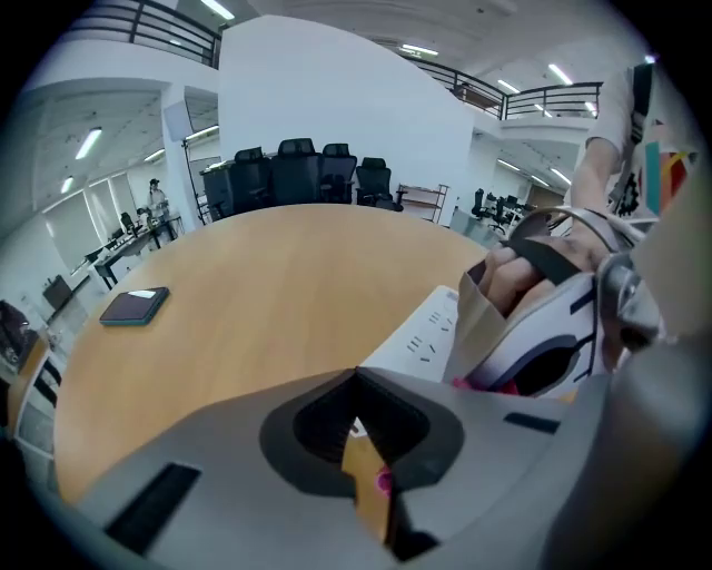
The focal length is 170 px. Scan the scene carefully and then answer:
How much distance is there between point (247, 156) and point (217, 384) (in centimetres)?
219.0

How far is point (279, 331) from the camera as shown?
18.3 centimetres

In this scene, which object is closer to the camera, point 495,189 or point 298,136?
point 298,136

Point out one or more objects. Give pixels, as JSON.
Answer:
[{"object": "dark phone", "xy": [134, 306]}, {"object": "power strip", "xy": [426, 334]}]

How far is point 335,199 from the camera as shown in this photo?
76.08 inches

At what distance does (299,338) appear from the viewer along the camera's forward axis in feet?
0.585

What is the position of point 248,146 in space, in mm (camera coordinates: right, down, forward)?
(-1626, -2118, 1874)

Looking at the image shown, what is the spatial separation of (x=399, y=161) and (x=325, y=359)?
2.859 m

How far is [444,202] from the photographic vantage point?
2523mm

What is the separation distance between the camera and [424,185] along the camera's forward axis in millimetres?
2360

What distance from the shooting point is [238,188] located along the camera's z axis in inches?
62.27

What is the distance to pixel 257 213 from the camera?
52.7 centimetres

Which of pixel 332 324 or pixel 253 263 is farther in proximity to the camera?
pixel 253 263

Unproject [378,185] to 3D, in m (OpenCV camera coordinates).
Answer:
(0.339, -1.442, 2.214)

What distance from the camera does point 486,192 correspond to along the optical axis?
2.998m

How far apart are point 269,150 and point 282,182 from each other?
130.4cm

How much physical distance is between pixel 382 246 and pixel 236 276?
290 mm

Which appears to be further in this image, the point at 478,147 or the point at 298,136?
the point at 478,147
